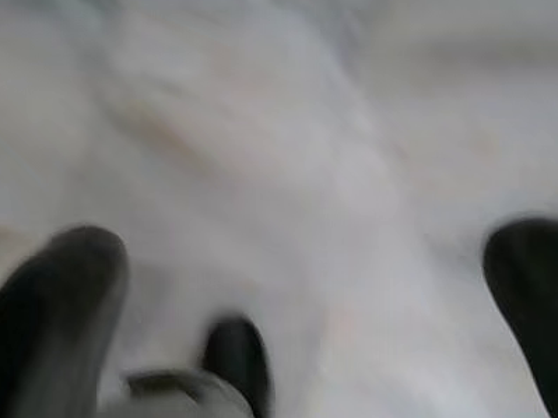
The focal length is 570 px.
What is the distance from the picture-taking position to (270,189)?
0.65 meters

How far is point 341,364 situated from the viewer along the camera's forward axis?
2.045 feet

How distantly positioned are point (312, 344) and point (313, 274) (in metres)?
0.08

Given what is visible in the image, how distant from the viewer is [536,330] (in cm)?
9.0

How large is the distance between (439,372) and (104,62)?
0.53 metres

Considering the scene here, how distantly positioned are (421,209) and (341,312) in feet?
0.47

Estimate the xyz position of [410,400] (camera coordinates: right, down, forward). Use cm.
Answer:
(14.4, 21.0, 62.3)

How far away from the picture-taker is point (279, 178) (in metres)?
0.65

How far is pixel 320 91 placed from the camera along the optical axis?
2.168 ft

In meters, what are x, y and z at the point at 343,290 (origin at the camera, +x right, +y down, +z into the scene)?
(0.071, 0.090, 0.632)

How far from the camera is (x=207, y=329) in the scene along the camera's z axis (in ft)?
2.05

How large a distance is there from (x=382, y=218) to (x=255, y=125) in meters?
0.18

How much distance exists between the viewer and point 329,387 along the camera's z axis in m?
0.62

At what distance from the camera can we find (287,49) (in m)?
0.67

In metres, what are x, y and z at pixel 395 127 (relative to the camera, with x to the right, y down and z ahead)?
(0.129, -0.090, 0.656)

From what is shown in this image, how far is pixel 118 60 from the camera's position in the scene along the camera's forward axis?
68.0cm

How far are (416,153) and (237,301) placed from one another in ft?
0.85

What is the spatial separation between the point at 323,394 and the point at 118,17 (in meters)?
0.50
